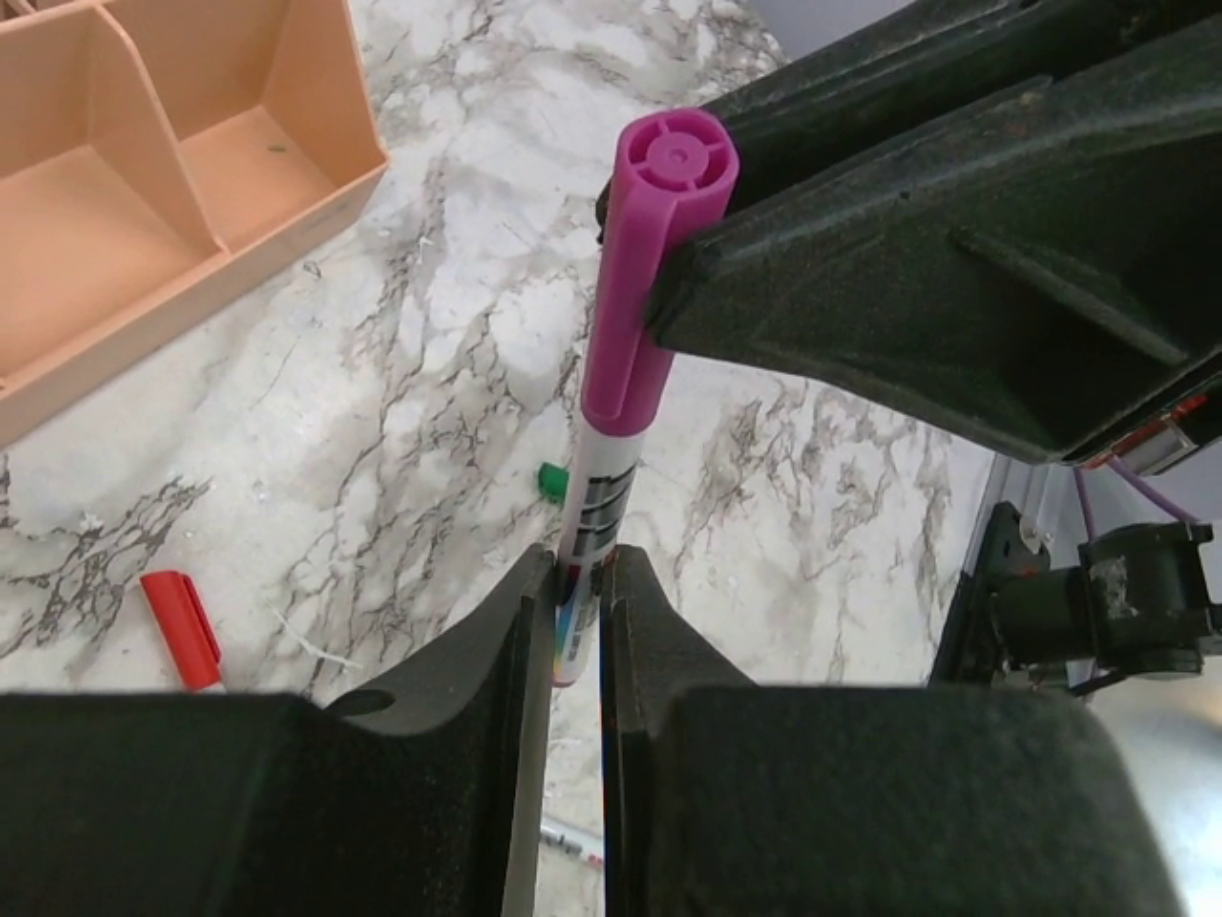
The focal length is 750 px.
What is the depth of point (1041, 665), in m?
0.51
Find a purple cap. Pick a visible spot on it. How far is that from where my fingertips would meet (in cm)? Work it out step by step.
Where the fingertips would meet: pixel (581, 561), depth ≈ 14.9 cm
Purple cap: pixel (676, 161), depth ≈ 7.8 cm
Forward = object depth - fingertip depth = 7.8 - 14.9 = -7.1 cm
Right of the fingertips ≈ 1.3 cm
Down from the fingertips ≈ -5.1 cm
Distance = sqrt(forward^2 + right^2 + down^2) = sqrt((-7.1)^2 + 1.3^2 + (-5.1)^2) = 8.8 cm
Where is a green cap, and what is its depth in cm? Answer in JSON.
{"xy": [548, 486], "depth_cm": 34.7}
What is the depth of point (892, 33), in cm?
8.3
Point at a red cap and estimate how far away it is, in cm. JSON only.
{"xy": [172, 593], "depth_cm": 24.5}
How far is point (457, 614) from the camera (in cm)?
31.1
